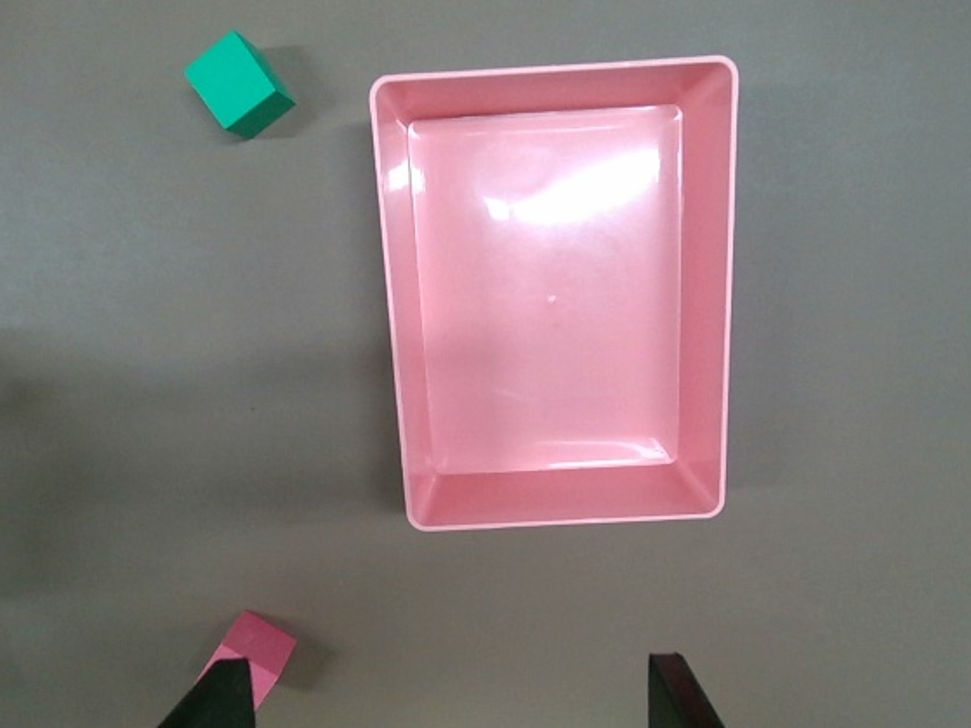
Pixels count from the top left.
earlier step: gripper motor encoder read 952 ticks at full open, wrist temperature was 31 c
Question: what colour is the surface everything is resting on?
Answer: the surface is grey.

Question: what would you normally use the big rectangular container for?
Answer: holding or storing small items

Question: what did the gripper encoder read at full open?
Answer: it read 952 ticks at full open.

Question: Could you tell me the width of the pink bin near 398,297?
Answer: ~24.2 cm

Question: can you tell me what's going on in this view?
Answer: an empty pink plastic bin sits on a plain grey surface, with a green block to its upper left and a pinkish-red block near the bottom left. the dark tips of the gripper poke in at the bottom edge, and one of them partly covers the lower block.

